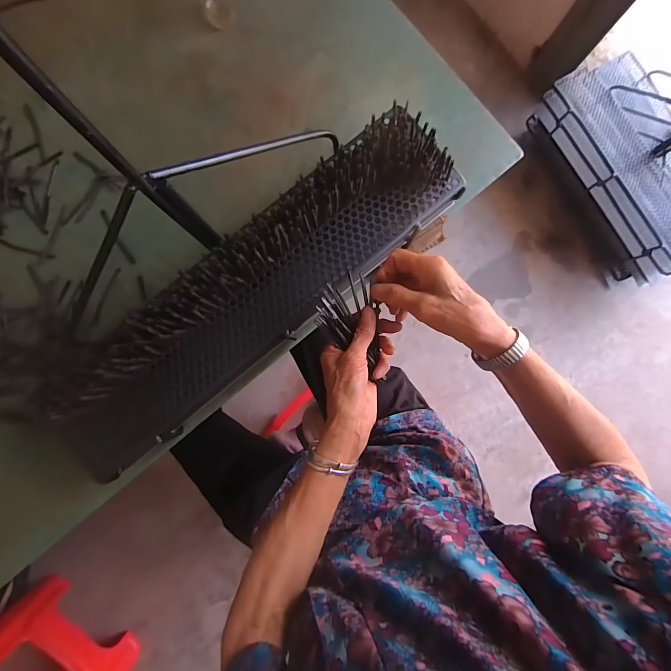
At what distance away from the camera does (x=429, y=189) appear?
1.416ft

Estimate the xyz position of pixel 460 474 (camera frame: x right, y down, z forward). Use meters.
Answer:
(0.169, 0.189, 0.446)

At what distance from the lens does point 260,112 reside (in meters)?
0.53

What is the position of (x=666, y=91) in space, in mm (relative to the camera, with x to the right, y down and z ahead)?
(1013, -745, 1006)

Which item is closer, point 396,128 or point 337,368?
point 337,368

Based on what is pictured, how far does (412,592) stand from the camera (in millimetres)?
264

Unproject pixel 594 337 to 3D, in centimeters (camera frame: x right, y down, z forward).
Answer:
(88.8, 0.5, 112.7)

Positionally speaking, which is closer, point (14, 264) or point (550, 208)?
point (14, 264)

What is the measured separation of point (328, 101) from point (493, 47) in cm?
114.7

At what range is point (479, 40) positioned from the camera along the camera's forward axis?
4.083 ft

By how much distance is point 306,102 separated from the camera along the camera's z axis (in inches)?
20.83

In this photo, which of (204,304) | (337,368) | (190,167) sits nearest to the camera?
(190,167)

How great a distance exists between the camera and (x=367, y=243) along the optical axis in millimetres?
432

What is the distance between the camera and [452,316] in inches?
12.50

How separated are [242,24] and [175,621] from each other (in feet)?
5.35

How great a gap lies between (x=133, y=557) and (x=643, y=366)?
5.997 feet

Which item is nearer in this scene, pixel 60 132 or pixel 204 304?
pixel 204 304

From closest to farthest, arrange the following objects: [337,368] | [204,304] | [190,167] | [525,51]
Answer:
[190,167], [337,368], [204,304], [525,51]

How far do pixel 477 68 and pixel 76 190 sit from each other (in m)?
1.48

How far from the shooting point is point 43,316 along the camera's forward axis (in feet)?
1.67

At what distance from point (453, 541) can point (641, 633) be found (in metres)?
0.13

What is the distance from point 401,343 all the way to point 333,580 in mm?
872

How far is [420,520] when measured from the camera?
327 mm
